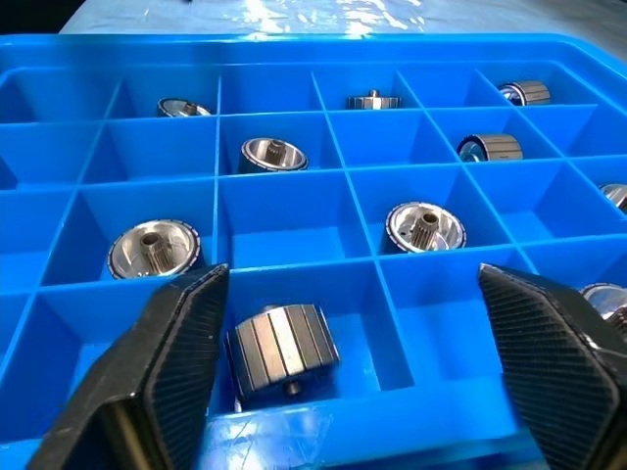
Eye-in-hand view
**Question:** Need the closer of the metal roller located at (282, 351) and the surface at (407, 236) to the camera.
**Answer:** The metal roller located at (282, 351)

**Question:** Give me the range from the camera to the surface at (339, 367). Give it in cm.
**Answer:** 13.7 cm

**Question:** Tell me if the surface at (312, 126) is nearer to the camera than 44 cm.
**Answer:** Yes

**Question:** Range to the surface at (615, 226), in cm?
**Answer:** 16.1 cm

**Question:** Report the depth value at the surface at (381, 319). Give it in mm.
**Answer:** 128 mm

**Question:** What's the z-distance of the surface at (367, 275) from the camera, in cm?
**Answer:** 13.7 cm

